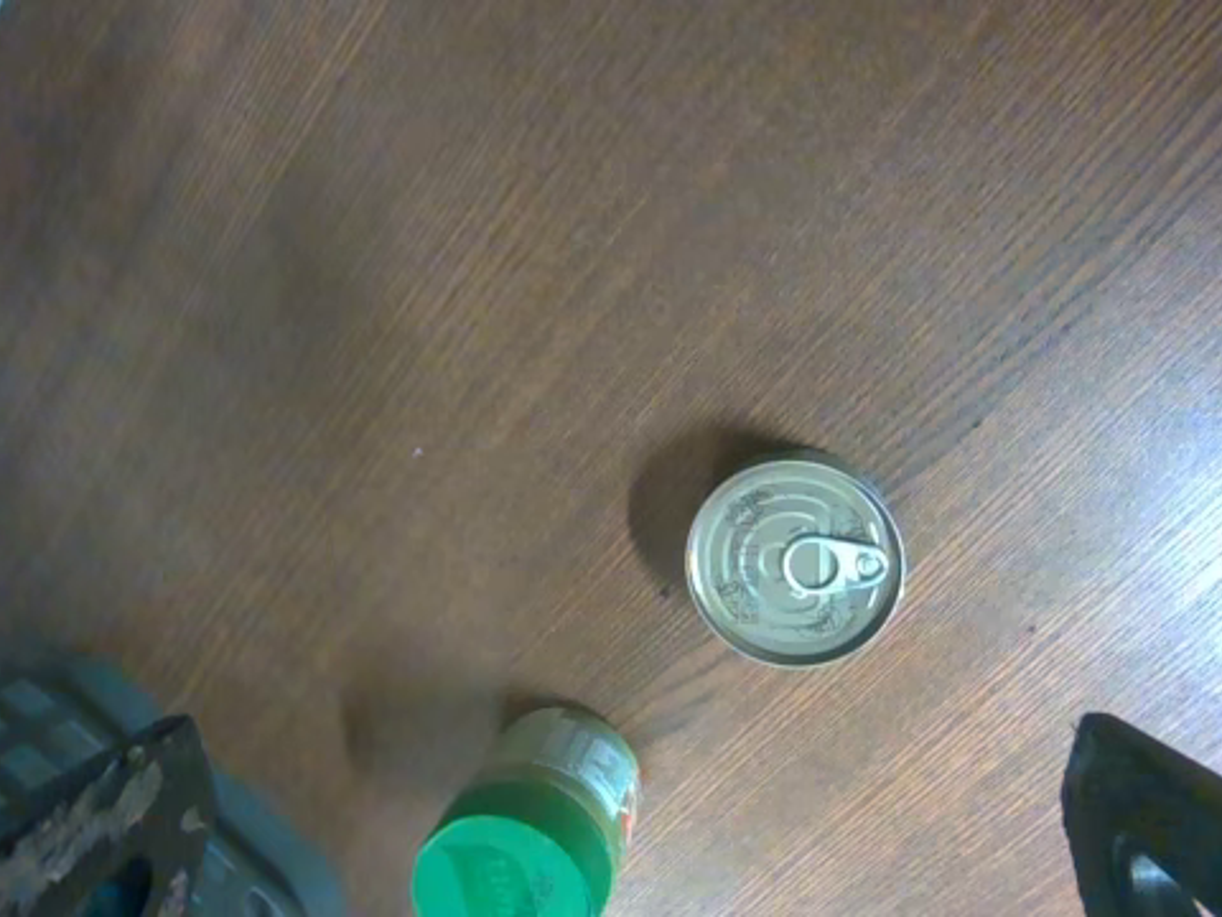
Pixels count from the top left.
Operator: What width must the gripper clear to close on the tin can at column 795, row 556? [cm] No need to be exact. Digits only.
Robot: 7
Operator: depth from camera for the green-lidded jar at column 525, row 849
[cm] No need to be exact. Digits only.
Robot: 27
